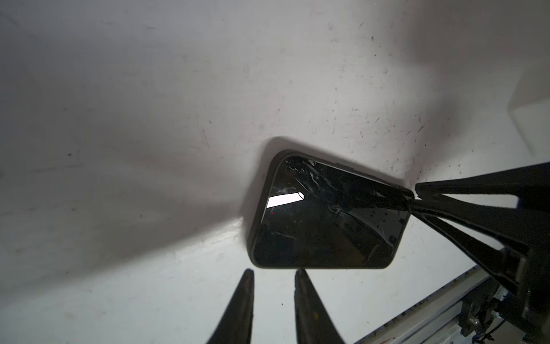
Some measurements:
- Looking at this photo, what's the depth of point (355, 299), in millimetres? A rough figure will do.
= 190
- What's the 3D distance point (257, 234) to point (355, 299), in millimetres? A rough figure will do.
= 138
- Depth reading at point (257, 234), in millimetres? A rough figure will do.
= 124
